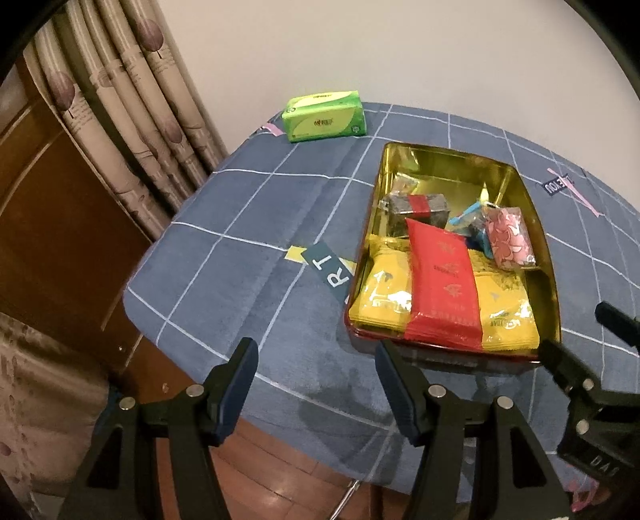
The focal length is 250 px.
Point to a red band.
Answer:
(418, 205)

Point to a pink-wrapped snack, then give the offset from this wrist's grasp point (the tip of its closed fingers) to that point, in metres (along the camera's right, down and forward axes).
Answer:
(510, 235), offset (0.158, -0.067, 0.021)

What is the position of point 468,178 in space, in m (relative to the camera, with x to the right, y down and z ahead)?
(0.200, -0.128, 0.259)

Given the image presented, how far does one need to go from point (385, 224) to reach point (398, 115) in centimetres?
31.2

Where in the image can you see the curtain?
(132, 99)

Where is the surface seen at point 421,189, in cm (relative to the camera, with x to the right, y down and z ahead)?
(13.2, -10.9, 27.5)

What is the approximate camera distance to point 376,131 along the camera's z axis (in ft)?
1.205

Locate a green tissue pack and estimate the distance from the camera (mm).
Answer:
(324, 115), 338 mm

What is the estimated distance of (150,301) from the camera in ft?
0.871

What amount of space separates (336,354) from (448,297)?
0.099 meters

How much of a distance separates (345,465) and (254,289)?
184mm

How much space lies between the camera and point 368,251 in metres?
0.202

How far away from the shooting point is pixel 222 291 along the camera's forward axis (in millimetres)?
251

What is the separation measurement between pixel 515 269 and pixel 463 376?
10.0cm

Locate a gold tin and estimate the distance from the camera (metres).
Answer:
(448, 163), 0.256 metres

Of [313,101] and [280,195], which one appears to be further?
[313,101]

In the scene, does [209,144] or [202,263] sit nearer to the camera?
[202,263]

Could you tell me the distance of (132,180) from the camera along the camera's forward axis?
53.2cm

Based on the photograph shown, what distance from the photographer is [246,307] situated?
0.234m

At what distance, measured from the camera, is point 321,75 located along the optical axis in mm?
434

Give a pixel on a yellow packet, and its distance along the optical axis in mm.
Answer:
(384, 291), 179 mm

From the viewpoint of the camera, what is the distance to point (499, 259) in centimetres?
17.0
